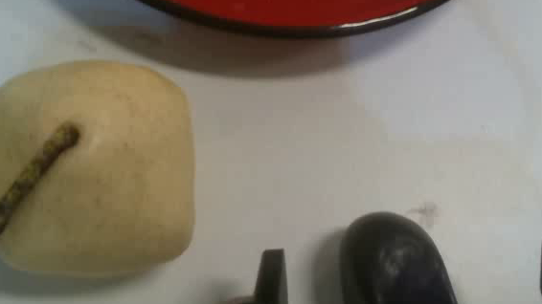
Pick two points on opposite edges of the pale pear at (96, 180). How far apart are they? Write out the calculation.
Physical size ≈ 6.4 cm
Endpoints: (96, 61), (96, 275)
Size in the image = 275 - 61 = 214 px
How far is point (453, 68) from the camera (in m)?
0.266
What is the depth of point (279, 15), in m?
0.228
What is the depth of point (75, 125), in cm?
14.9
